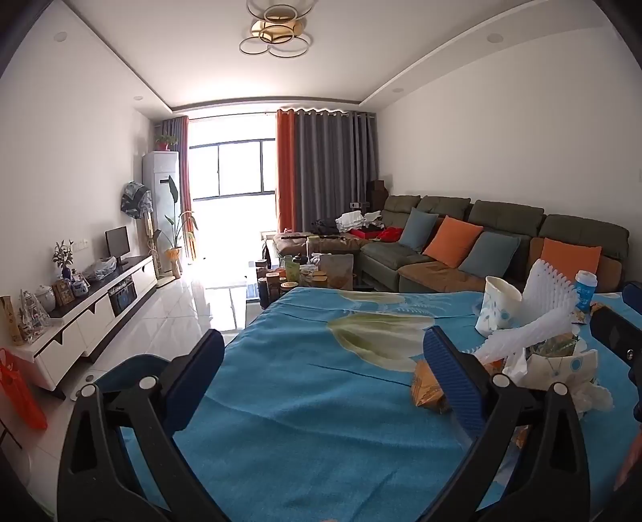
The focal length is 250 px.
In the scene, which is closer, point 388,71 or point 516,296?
point 516,296

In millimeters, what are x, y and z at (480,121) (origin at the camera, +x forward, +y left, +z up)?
(1593, -1384, 1227)

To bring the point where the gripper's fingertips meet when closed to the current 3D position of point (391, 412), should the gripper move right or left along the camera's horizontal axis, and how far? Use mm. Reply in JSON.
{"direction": "right", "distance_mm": 58}

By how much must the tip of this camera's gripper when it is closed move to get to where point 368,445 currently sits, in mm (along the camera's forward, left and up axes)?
(14, -34, -102)

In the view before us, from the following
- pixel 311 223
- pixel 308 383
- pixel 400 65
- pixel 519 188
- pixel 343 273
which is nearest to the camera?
pixel 308 383

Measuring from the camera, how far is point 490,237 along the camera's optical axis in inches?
53.85

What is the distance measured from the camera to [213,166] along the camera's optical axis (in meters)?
3.276

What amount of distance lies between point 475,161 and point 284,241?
2.016 m

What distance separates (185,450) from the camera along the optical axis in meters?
0.124

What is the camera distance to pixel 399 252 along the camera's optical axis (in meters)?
1.974

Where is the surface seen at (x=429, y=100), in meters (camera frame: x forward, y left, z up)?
(2.190, -1.207, 1.822)

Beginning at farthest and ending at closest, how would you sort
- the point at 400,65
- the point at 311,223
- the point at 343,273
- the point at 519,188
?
the point at 311,223 > the point at 400,65 > the point at 519,188 > the point at 343,273

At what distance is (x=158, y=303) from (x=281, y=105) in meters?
2.925

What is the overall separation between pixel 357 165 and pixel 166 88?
2.880 m

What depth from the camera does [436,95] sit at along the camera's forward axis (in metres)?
2.053

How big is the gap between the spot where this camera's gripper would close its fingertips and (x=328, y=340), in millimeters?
172

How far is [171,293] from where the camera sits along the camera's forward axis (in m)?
2.224

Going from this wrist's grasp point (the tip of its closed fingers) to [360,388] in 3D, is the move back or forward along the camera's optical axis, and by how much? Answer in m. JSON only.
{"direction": "forward", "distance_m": 0.078}

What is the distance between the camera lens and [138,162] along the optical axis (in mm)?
2257

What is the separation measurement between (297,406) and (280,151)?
11.420 ft

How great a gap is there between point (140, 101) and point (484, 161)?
3655mm

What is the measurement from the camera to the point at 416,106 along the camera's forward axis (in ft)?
7.950

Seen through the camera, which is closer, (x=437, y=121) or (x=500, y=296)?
(x=500, y=296)

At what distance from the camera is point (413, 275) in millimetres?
1565

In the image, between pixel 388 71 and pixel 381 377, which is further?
pixel 388 71

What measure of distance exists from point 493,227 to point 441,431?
5.924 ft

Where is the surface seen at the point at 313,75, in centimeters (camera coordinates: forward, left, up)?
(225.1, 10.3, 212.4)
